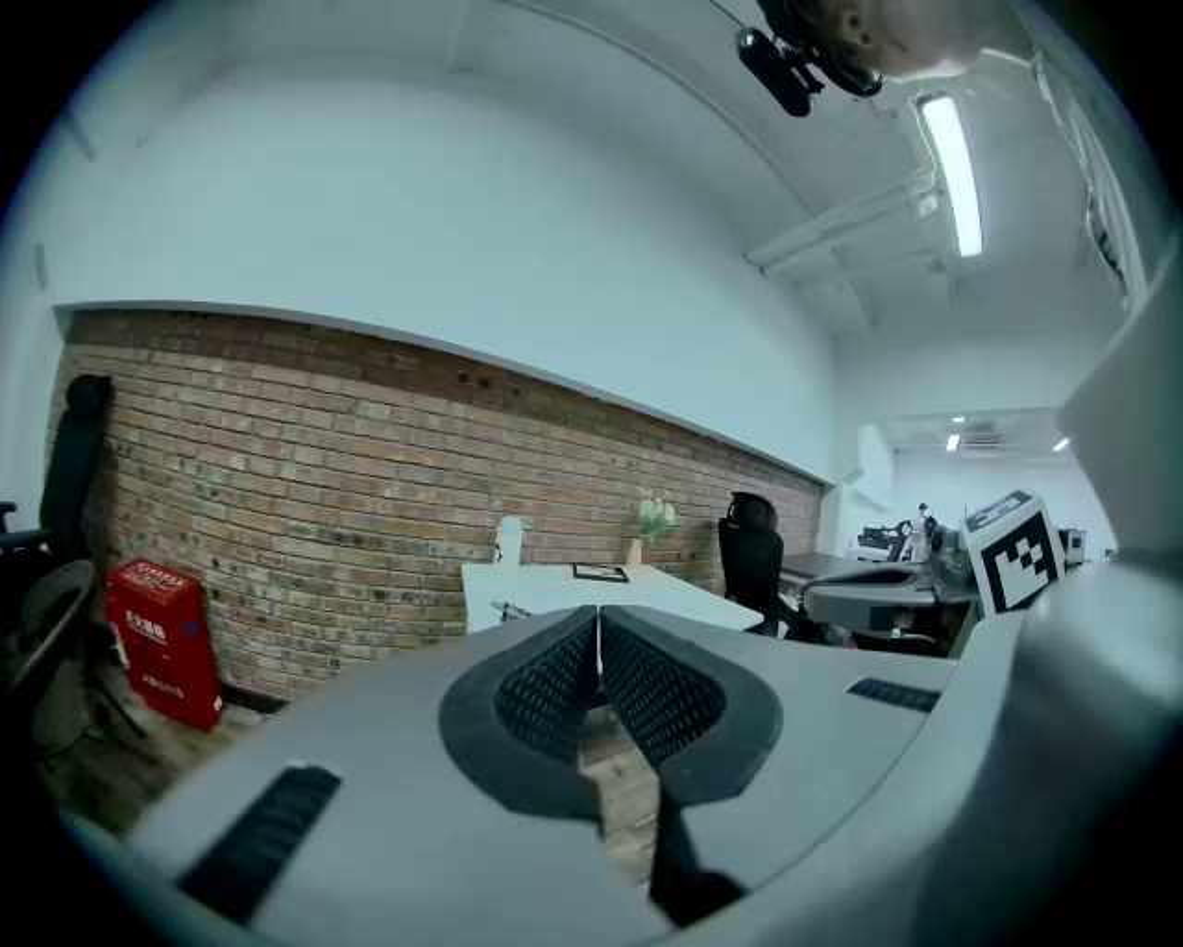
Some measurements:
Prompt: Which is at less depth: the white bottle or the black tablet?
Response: the white bottle

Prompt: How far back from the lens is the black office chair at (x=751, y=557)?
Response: 1114 millimeters

